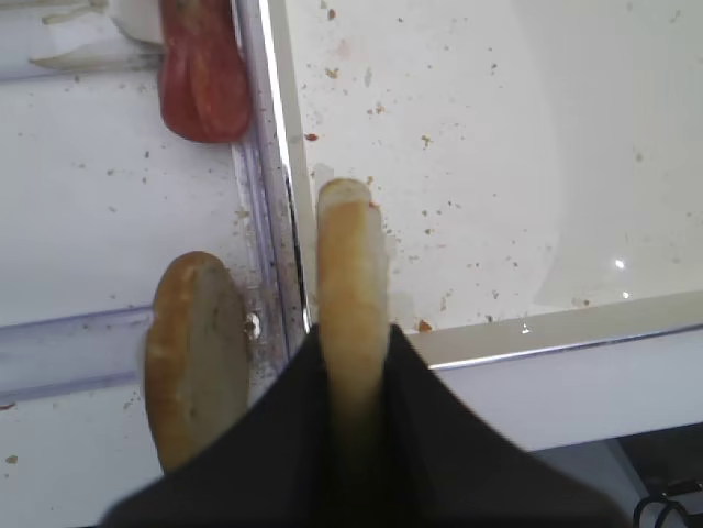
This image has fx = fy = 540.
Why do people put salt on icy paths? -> Salt lowers the freezing point of water, which helps the ice melt.
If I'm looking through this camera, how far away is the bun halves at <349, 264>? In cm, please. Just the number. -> 9.9
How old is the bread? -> Can't tell from the photo
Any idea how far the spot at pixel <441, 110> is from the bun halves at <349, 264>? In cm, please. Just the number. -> 16.9
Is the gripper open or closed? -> Closed on an object
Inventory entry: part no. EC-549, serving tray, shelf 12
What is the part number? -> The part number is EC-549.
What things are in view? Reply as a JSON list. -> ["bread-like pieces", "glossy red item", "pale whitish item", "white tray", "clear plastic dividers", "crumbs", "dark gripper"]
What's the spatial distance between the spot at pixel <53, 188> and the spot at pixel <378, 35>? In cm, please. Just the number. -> 15.8
